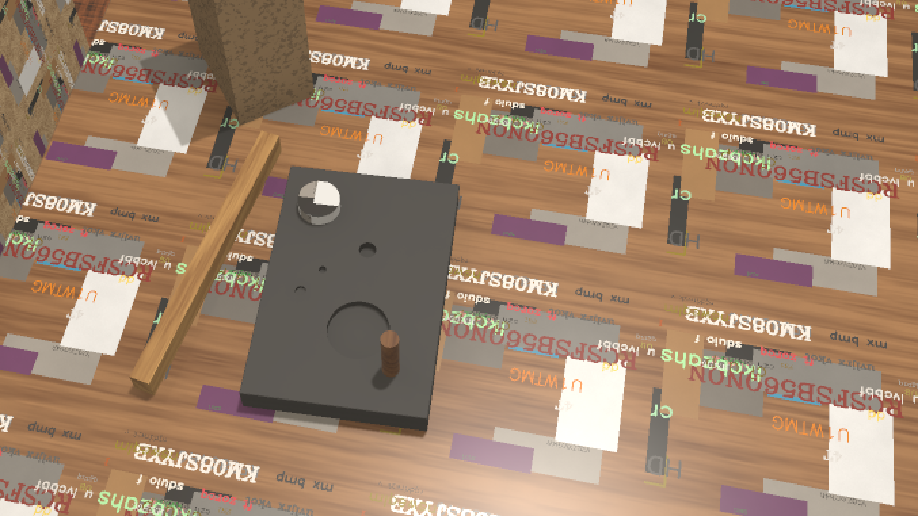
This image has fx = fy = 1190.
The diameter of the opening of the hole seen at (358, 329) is 46 mm.
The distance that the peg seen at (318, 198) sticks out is 11 mm.
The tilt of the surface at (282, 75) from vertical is 0°.
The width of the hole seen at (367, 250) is 13 mm.
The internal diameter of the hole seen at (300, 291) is 8 mm.
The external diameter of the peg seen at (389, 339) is 13 mm.
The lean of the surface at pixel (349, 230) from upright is 90°.
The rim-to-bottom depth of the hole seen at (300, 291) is 3 mm.
